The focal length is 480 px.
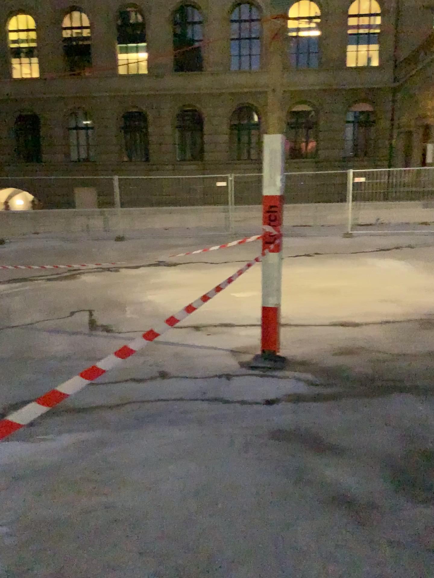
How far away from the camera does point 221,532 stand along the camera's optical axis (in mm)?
2232

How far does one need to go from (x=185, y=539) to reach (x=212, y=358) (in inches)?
90.5

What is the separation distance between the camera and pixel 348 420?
3.25m

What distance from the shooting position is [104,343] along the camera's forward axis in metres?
4.90

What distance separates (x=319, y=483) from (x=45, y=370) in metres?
2.77

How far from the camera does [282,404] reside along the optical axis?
3.54 meters

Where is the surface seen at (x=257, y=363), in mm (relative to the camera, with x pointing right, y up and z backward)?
(374, -727, -4312)

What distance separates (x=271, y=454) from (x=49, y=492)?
1268 millimetres

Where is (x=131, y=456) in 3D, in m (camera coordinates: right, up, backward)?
(-0.52, -1.06, -2.92)

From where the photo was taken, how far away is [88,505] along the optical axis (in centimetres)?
247

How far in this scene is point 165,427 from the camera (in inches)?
129

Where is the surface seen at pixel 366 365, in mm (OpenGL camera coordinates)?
(1315, -729, -4207)

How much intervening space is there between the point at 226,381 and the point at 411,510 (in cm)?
190

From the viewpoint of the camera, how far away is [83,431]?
3234 mm

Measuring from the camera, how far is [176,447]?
3.00 metres

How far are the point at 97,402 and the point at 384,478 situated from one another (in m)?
2.10

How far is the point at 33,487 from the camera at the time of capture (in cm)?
265
